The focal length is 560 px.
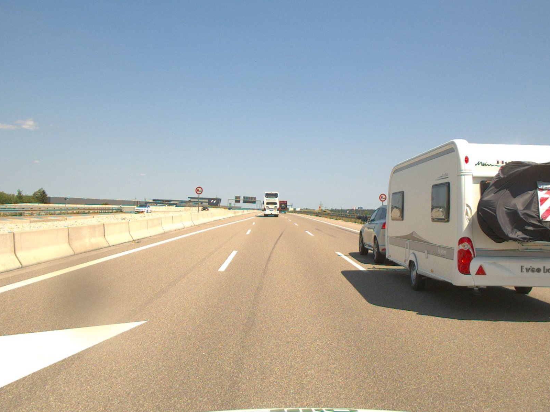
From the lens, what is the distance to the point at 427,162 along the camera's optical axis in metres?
9.92

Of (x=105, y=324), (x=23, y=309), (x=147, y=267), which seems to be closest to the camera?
(x=105, y=324)

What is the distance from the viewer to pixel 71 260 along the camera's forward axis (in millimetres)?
15015

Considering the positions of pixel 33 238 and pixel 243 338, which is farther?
pixel 33 238

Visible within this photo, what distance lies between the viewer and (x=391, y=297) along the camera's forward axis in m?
9.54

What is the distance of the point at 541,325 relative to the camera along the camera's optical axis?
7.41 meters

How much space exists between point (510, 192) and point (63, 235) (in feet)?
42.5

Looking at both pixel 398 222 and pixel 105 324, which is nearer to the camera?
pixel 105 324

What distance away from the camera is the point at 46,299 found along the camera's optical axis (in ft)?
28.9

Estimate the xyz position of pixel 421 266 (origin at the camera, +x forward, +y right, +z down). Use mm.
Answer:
(10151, 2701, 1062)

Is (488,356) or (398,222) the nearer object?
(488,356)

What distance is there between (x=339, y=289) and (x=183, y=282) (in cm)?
313

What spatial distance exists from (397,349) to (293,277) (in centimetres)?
625

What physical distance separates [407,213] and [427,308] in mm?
3377

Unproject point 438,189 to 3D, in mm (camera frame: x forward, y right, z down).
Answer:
(9211, 2730, -270)

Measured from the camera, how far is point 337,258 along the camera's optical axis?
55.1ft

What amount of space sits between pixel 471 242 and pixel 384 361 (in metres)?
2.82

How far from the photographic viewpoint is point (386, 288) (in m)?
10.7

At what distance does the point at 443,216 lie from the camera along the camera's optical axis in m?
8.88

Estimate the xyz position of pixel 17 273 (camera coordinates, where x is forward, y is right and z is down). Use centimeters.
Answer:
(1228, -565, 140)

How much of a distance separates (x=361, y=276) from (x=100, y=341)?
7.35 m

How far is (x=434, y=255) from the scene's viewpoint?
9.43 metres

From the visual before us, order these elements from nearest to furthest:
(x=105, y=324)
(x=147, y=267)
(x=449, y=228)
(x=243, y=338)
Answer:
1. (x=243, y=338)
2. (x=105, y=324)
3. (x=449, y=228)
4. (x=147, y=267)
